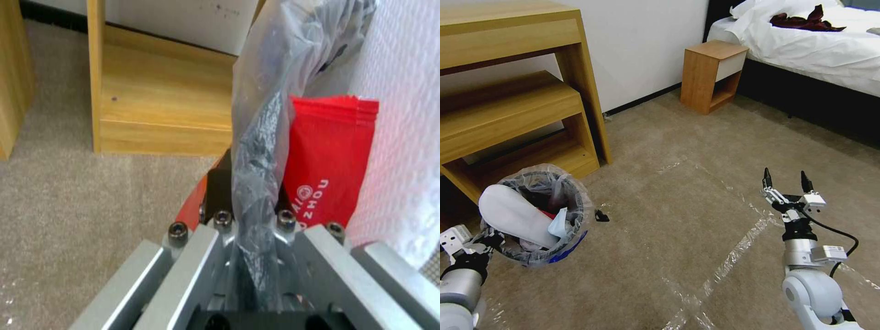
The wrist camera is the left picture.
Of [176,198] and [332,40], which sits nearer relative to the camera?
[332,40]

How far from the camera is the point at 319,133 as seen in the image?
122 mm

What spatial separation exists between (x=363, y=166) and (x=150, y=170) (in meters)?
0.587

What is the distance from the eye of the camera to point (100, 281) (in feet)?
1.497

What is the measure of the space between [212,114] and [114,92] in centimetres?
29.1

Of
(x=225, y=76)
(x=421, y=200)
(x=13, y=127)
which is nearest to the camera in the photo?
(x=421, y=200)

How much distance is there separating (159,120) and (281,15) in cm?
55.3

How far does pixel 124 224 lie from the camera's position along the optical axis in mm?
533

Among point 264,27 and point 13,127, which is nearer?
point 264,27

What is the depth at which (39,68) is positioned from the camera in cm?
69.7

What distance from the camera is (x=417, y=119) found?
0.097 m

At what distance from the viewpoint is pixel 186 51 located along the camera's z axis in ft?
2.920

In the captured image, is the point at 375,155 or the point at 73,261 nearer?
the point at 375,155

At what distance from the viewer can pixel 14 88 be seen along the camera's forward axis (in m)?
0.534

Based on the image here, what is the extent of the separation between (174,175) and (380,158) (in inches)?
23.09

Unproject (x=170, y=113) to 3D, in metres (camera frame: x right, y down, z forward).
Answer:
(-0.144, -0.111, 0.655)

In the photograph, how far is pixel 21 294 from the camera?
0.404 metres

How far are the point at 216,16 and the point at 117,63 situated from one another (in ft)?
1.617

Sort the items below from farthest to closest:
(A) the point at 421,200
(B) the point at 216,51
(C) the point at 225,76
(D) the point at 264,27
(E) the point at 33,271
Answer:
(B) the point at 216,51 > (C) the point at 225,76 > (E) the point at 33,271 > (D) the point at 264,27 > (A) the point at 421,200

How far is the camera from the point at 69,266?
0.452 m

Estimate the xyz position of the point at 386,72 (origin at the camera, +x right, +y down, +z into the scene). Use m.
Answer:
(0.090, -0.038, 0.120)

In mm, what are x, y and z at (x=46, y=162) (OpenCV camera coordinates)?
(-426, -3, 546)

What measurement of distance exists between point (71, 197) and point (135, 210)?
0.147 meters
